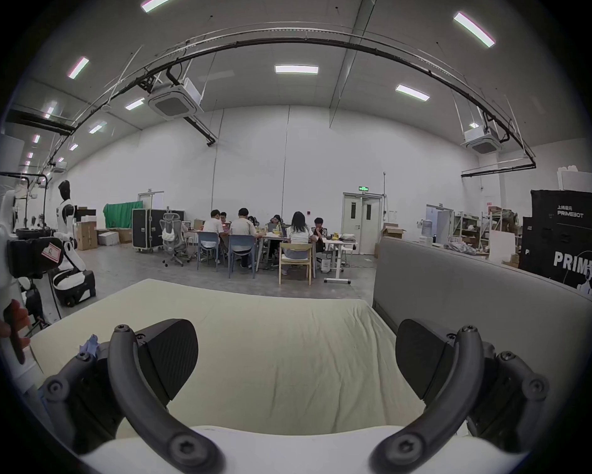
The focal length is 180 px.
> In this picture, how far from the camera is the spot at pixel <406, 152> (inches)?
228.3 inches
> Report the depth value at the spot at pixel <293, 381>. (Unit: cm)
52.5 centimetres
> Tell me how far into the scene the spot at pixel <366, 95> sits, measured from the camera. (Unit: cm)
446.3 centimetres
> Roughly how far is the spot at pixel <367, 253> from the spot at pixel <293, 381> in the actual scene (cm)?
642.3 centimetres
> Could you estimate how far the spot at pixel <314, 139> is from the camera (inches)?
228.0 inches
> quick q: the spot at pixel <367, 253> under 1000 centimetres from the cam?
yes
